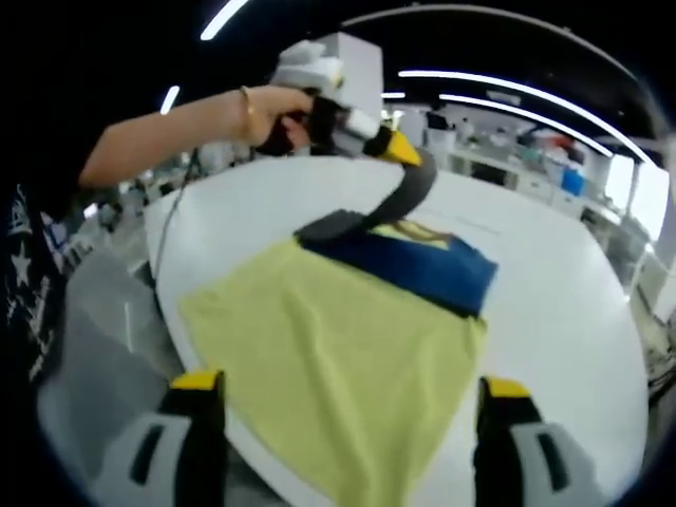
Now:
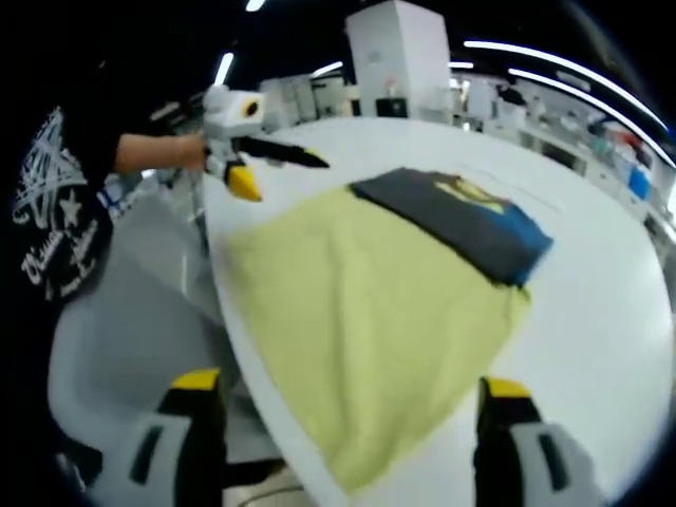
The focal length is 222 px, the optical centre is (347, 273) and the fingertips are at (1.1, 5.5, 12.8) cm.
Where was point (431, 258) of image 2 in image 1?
[387, 303]
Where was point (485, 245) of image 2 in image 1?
[435, 282]
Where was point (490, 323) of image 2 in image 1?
[454, 357]
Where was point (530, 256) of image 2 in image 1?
[480, 285]
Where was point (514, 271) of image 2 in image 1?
[468, 303]
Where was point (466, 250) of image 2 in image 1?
[418, 290]
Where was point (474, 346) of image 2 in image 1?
[444, 381]
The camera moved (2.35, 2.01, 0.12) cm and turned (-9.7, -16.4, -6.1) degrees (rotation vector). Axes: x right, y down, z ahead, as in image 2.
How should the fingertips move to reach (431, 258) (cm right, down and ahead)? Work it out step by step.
Match in image 1: (387, 303)
Lens distortion: too large to triangulate
Estimated depth ≈ 24.1 cm
Right of the camera ≈ 9.6 cm
Down from the camera ≈ -1.7 cm
From the fingertips = (right, down, depth) - fingertips = (9.6, -1.7, 24.1) - (1.1, 5.5, 12.8) = (8.5, -7.2, 11.3) cm
Between the fingers? no
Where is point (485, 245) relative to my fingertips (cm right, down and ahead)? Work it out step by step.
Match in image 1: (435, 282)
Lens distortion: too large to triangulate
Estimated depth ≈ 23.8 cm
Right of the camera ≈ 17.3 cm
Down from the camera ≈ -3.5 cm
From the fingertips = (right, down, depth) - fingertips = (17.3, -3.5, 23.8) - (1.1, 5.5, 12.8) = (16.2, -9.0, 11.0) cm
Between the fingers? no
